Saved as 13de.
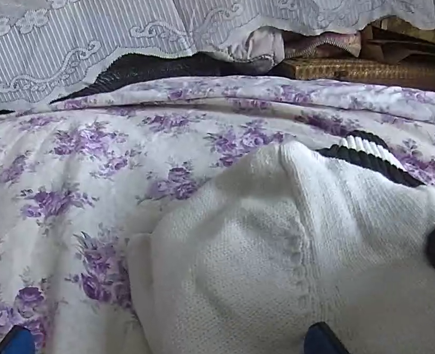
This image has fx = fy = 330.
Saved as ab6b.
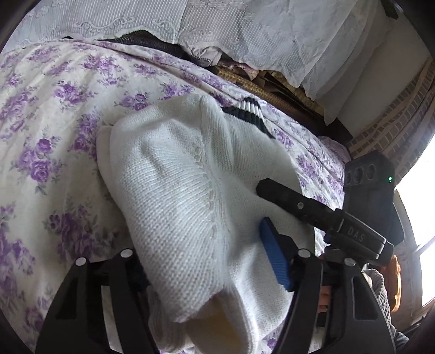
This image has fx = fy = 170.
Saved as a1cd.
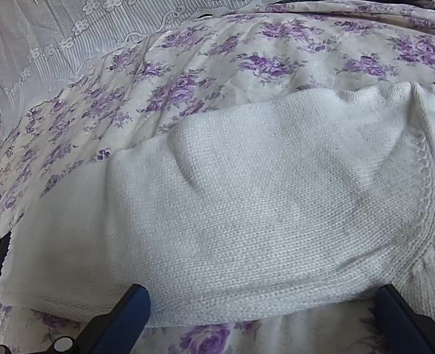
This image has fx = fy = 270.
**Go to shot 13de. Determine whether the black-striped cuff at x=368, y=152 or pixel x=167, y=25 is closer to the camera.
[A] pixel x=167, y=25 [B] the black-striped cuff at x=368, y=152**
B

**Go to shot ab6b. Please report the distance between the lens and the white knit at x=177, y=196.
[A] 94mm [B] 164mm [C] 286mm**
A

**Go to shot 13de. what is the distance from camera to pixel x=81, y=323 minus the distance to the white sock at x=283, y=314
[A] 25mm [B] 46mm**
A

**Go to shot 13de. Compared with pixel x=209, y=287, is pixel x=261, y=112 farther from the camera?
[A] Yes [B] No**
A

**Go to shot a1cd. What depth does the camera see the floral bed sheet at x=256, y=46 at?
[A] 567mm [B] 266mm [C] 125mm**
B

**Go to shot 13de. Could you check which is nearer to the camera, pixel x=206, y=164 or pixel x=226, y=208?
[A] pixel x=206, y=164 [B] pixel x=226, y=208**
B

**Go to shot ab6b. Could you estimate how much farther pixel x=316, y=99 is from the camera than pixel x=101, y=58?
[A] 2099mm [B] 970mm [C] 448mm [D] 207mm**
C

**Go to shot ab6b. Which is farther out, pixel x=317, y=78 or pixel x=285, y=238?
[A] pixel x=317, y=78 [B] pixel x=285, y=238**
A

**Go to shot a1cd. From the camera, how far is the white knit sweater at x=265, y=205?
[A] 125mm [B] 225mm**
A

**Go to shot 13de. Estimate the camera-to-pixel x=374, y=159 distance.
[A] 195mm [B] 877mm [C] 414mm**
A

